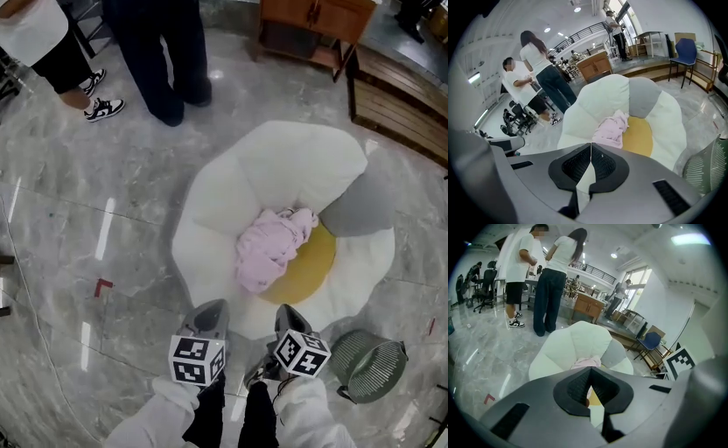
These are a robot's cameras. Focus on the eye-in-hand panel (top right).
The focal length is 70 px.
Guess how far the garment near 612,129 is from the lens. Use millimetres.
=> approximately 331 millimetres
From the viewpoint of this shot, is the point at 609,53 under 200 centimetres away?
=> no
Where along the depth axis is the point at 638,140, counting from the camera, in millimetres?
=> approximately 335 millimetres
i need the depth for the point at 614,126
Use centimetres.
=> approximately 33.7 centimetres
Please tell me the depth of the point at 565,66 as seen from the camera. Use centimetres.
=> approximately 309.3 centimetres
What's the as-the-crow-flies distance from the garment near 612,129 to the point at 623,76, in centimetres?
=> approximately 43.2 centimetres
